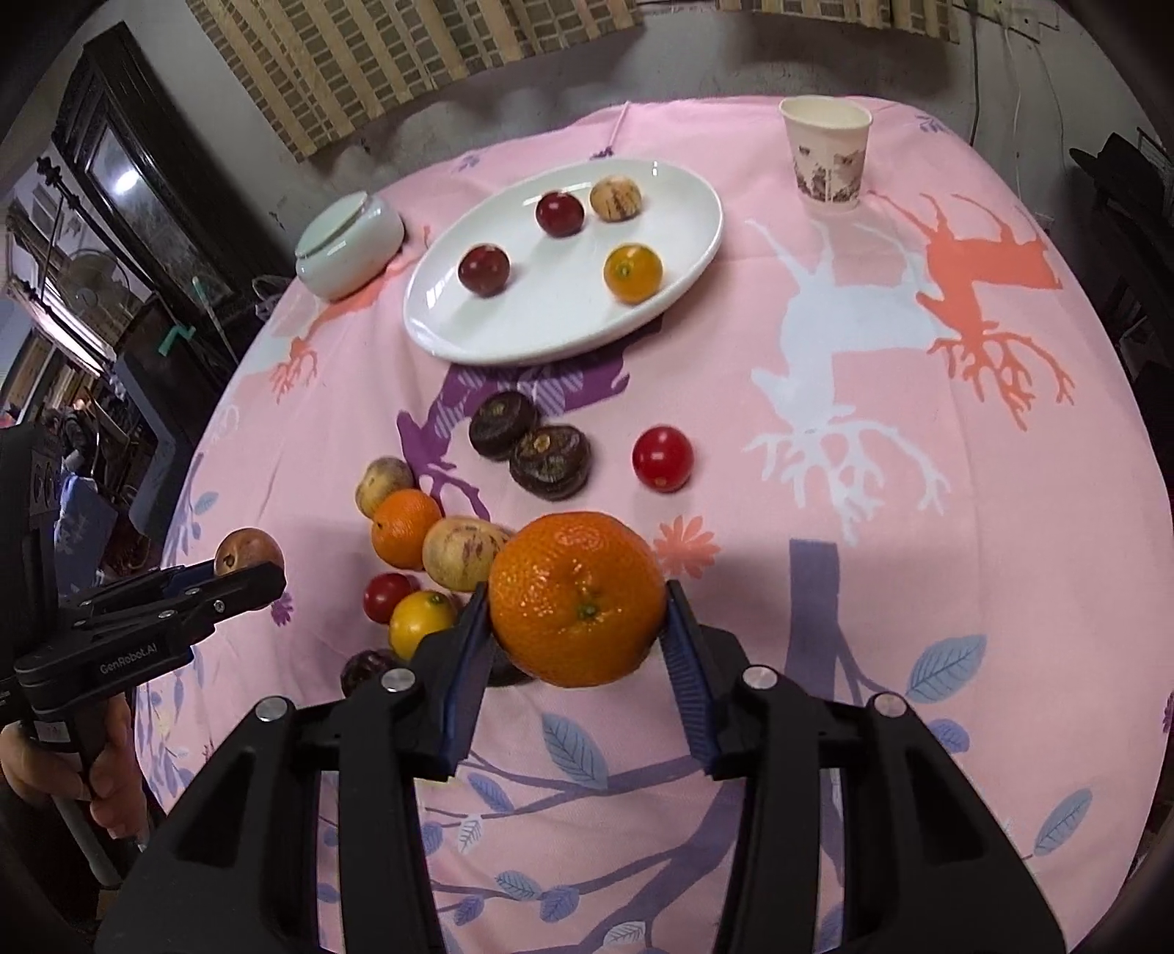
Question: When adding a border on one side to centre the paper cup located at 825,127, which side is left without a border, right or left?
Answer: Left

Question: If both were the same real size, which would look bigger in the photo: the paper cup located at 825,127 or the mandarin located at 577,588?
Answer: The mandarin

